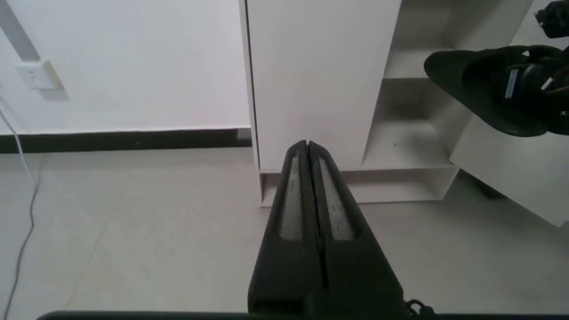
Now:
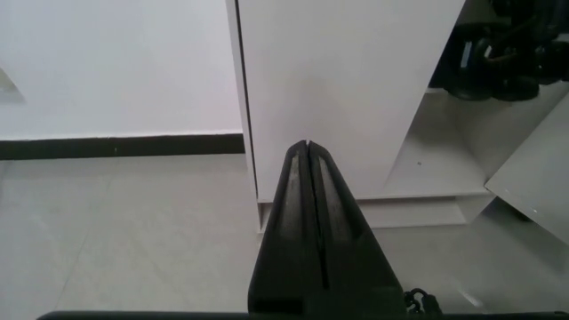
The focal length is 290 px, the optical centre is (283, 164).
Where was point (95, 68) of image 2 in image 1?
[129, 71]
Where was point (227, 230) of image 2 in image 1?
[234, 205]
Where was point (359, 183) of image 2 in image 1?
[342, 154]
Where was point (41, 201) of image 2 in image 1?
[74, 184]
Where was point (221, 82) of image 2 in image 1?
[230, 82]
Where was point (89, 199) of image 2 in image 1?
[115, 183]
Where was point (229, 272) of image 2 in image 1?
[236, 237]
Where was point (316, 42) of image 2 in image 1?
[302, 34]
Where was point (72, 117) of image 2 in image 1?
[105, 114]
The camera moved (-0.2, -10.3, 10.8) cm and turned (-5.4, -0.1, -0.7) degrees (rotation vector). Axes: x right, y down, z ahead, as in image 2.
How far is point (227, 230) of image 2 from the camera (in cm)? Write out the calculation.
In image 1: (234, 205)
Lens distortion: small
With the camera's turn undone = (234, 205) rotated by (5.4, 0.1, 0.7) degrees = (235, 177)
Parallax in y = 177 - 230 = -53 px
Pixels from centre = 177 - 164 = 13 px
Depth = (focal length * move down - pixels from centre * move ahead) / parallax = (290 * (-10.3) - 13 * 10.8) / (-53) = (-2987 - 140.4) / (-53) = -3127.4 / (-53) = 59.0 cm
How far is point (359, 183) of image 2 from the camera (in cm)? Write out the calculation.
In image 1: (342, 154)
Lens distortion: small
With the camera's turn undone = (342, 154) rotated by (5.4, 0.1, 0.7) degrees = (343, 127)
Parallax in y = 127 - 183 = -56 px
Pixels from centre = 127 - 164 = -37 px
Depth = (focal length * move down - pixels from centre * move ahead) / parallax = (290 * (-10.3) - (-37) * 10.8) / (-56) = (-2987 - (-399.6)) / (-56) = -2587.4 / (-56) = 46.2 cm
